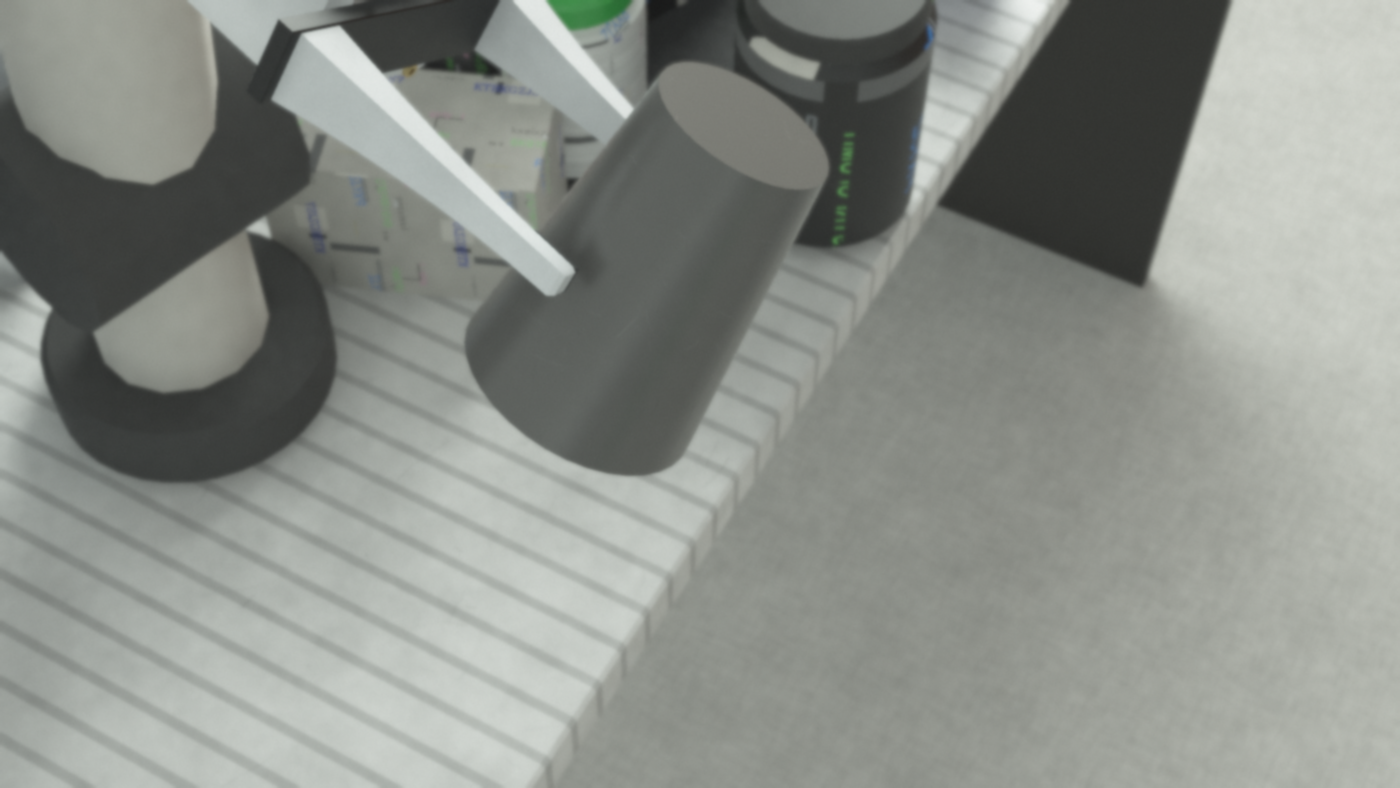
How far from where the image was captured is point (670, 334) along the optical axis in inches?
19.03

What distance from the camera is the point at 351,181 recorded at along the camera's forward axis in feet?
2.775

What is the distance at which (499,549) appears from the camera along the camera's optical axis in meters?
0.821

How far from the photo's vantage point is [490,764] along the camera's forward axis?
0.761 metres

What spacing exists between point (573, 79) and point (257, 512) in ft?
1.160

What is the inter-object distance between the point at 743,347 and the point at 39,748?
34.8 cm

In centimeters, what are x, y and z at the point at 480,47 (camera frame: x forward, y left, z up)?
(55.8, 6.4, 10.0)

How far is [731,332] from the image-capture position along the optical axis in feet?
1.619

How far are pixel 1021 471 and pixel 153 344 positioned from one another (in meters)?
1.118

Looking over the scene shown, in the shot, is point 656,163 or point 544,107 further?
point 544,107

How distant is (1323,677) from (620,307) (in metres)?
1.328

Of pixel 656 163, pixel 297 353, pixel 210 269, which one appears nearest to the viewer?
pixel 656 163

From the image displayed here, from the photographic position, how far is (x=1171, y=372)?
6.084ft

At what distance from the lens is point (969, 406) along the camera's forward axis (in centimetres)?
182.7

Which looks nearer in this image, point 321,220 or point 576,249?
point 576,249

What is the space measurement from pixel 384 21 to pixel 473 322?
0.270 feet

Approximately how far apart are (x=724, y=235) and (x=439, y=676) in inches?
14.47

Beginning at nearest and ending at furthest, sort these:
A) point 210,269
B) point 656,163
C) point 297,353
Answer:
point 656,163
point 210,269
point 297,353

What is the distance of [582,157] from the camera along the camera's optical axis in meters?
0.929

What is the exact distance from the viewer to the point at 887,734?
161.9cm

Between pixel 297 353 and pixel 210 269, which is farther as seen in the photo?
pixel 297 353

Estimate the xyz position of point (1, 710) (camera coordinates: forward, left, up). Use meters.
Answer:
(0.772, 0.280, -0.127)

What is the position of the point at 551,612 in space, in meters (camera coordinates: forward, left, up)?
(0.802, 0.062, -0.091)
